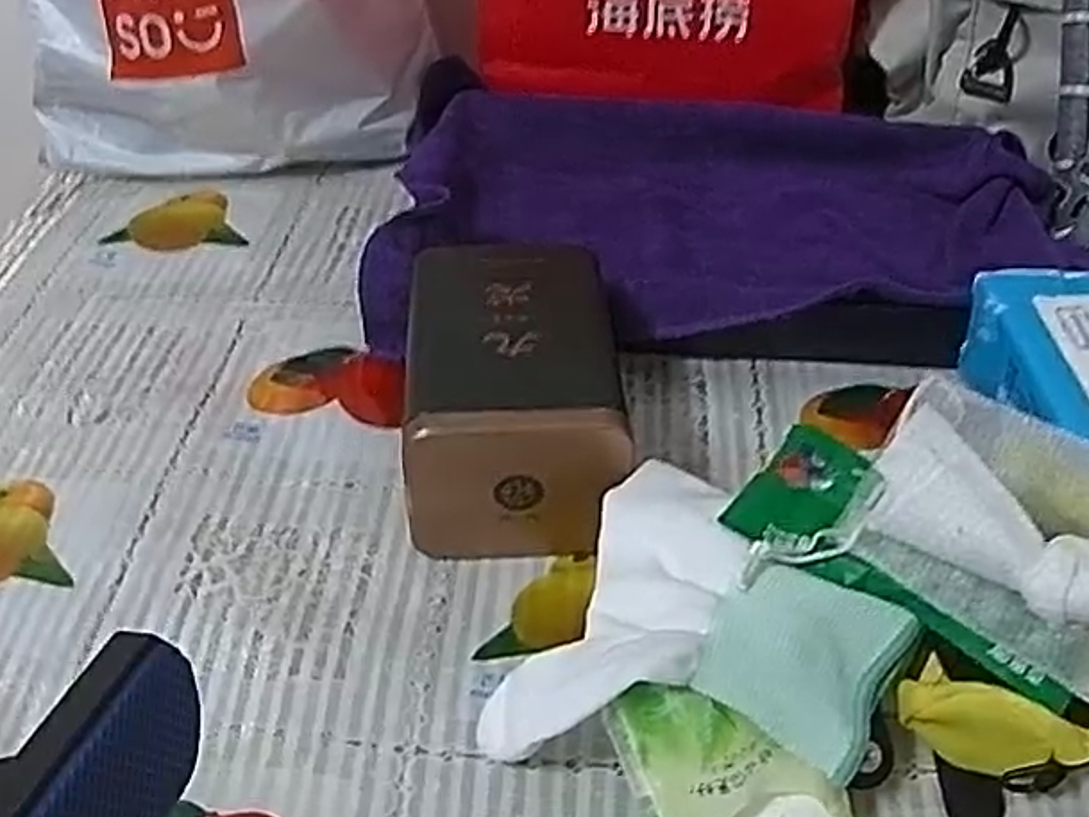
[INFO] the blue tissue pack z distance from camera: 44 cm.
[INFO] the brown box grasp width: 8 cm.
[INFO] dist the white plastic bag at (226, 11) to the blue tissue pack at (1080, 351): 45 cm.
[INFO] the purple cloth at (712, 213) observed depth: 61 cm.
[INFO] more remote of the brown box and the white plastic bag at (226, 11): The white plastic bag.
